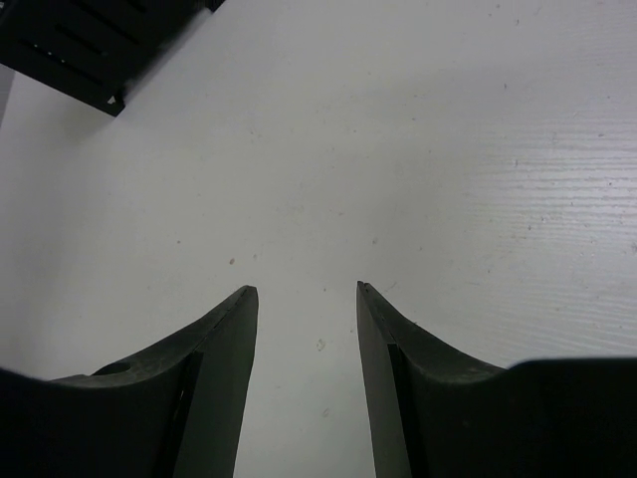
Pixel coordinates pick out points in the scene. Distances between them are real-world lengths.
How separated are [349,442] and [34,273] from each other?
1.486ft

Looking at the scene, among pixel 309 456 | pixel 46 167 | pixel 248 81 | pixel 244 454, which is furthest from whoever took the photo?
pixel 46 167

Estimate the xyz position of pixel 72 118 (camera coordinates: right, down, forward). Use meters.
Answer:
(-0.324, -0.162, 0.508)

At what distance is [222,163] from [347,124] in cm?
12.6

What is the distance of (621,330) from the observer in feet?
0.655

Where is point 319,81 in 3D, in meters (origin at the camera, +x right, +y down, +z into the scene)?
(0.000, -0.131, 0.321)

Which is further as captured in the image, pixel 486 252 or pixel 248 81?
pixel 248 81

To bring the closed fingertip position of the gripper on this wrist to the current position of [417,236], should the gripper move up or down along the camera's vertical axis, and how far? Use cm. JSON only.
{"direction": "up", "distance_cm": 2.3}

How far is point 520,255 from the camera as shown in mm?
228

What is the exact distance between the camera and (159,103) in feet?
1.379

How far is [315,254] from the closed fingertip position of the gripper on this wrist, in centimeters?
14.7

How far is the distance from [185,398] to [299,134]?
0.900 feet

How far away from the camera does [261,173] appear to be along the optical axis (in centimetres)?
33.4

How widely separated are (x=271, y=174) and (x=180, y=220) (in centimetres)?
10.8

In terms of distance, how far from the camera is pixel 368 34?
305mm

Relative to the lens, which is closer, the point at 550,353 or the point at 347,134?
the point at 550,353

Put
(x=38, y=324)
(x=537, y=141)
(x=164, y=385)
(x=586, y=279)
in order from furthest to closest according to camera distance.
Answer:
1. (x=38, y=324)
2. (x=537, y=141)
3. (x=586, y=279)
4. (x=164, y=385)

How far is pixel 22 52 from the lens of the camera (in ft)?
1.171

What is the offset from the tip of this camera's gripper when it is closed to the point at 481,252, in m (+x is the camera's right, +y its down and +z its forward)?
(0.103, -0.013, 0.090)

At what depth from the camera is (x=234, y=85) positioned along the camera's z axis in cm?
36.9

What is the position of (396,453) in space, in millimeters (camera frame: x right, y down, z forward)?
(15, 42, 77)

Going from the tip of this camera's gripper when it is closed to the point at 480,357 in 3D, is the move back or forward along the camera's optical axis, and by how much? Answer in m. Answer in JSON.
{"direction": "forward", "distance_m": 0.080}

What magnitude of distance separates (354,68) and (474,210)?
148mm

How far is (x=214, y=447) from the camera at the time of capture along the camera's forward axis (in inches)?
3.61

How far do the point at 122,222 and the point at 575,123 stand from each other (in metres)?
0.409

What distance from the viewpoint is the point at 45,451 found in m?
0.042

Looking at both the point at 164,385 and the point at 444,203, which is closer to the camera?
the point at 164,385
